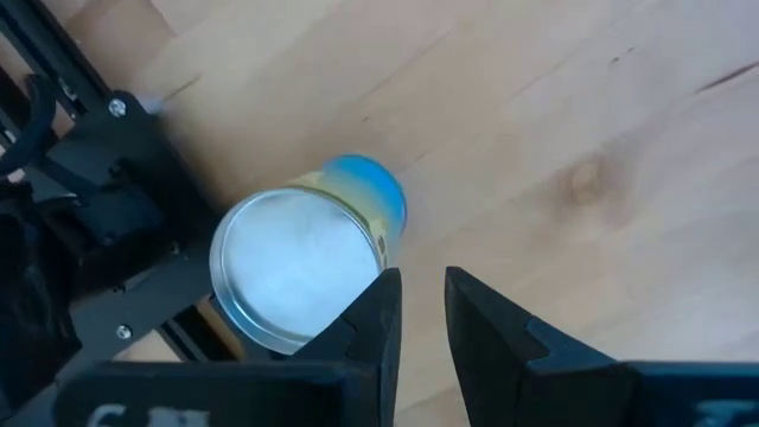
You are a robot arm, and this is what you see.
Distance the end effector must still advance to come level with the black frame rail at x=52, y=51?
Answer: 14.9 cm.
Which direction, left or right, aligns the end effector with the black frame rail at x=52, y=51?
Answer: Left.
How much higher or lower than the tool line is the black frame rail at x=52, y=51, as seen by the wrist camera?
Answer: Up: 7.1 cm.
